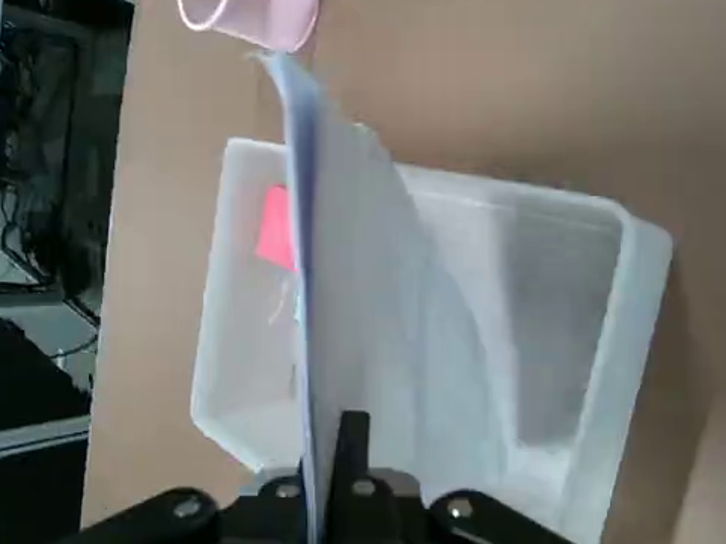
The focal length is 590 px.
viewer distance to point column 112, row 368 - 84.2 cm
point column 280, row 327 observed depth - 54.6 cm
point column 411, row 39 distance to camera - 46.3 cm
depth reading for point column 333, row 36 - 52.6 cm
